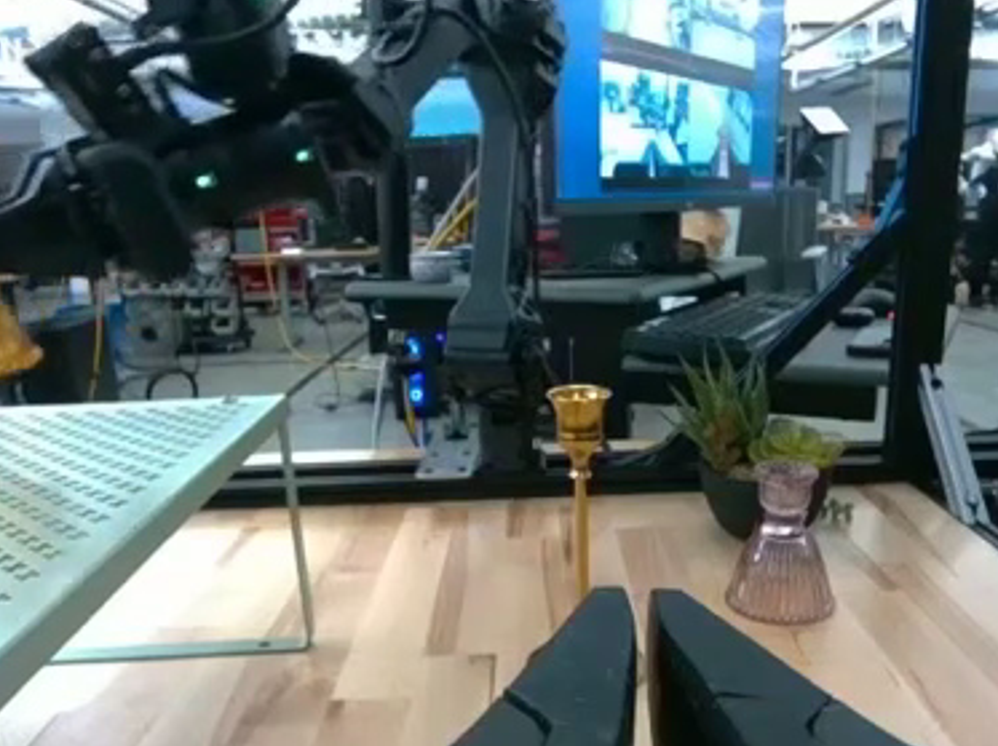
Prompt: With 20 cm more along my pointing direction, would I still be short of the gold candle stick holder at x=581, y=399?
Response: Yes

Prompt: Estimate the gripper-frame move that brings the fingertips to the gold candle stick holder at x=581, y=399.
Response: Left: 0.2 cm; down: 5.1 cm; forward: 29.7 cm

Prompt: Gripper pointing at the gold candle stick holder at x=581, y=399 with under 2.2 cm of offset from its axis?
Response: No

